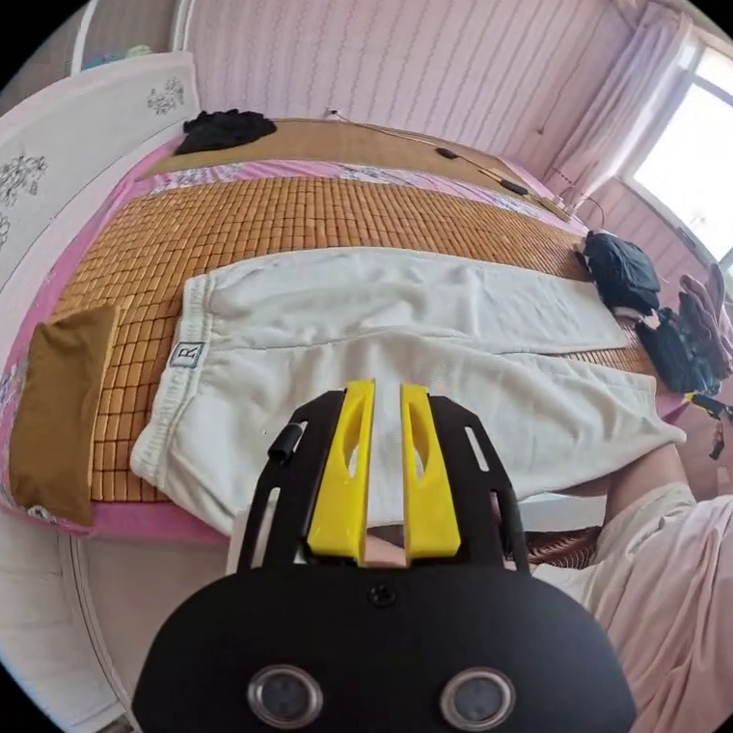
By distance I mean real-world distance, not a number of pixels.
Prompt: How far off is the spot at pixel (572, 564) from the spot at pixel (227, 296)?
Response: roughly 682 mm

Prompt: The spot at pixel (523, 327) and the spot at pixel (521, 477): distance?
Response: 318 mm or so.

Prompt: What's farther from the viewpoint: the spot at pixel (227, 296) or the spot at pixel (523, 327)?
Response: It's the spot at pixel (523, 327).

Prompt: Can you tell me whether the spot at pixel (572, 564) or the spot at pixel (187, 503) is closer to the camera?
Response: That would be the spot at pixel (187, 503).

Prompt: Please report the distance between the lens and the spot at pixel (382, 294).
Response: I'd say 463 mm.

